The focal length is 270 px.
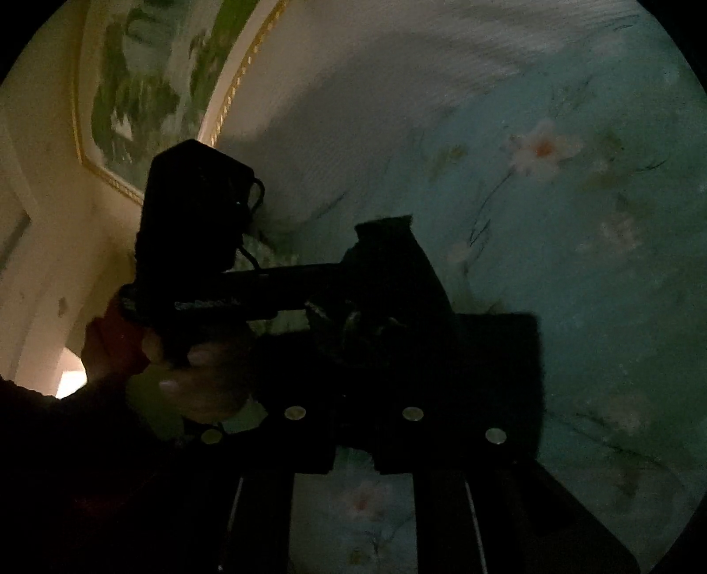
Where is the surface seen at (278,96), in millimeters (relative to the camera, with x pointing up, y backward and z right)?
(369, -400, -140)

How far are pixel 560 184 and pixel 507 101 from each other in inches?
6.93

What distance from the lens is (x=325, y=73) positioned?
1.125ft

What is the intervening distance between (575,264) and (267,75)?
55.7cm

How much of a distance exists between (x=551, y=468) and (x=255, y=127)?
0.67m

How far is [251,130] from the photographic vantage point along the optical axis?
18.76 inches

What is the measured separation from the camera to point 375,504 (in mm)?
196

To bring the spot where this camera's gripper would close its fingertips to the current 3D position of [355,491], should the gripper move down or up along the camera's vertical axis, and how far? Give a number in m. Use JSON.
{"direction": "down", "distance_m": 0.162}

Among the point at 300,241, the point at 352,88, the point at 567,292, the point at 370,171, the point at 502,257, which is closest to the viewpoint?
the point at 567,292

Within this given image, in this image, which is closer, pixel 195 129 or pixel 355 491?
pixel 355 491

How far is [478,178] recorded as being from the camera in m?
0.27

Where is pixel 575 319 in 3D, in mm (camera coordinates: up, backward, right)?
(-18, -141, 154)

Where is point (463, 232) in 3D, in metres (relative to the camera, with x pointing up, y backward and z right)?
(0.063, -0.262, 0.115)

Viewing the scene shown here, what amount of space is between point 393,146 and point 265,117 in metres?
0.27

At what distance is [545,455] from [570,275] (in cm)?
12.6

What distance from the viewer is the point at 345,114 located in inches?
15.93

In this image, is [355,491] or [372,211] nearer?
[355,491]

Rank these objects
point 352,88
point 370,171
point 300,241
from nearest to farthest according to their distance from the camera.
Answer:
point 352,88
point 370,171
point 300,241

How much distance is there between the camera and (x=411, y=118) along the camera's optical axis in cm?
37.8

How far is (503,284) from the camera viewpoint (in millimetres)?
204

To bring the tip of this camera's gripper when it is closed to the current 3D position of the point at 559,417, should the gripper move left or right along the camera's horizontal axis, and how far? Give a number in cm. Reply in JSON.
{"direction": "right", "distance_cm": 13.0}

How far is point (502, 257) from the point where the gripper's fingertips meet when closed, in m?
0.17

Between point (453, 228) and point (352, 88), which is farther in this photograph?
point (352, 88)

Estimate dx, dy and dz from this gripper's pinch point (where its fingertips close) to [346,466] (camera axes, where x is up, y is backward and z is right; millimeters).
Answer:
(-143, -113, -8)

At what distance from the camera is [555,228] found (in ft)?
0.57

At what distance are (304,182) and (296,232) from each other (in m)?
0.16

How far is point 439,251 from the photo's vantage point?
28.5cm
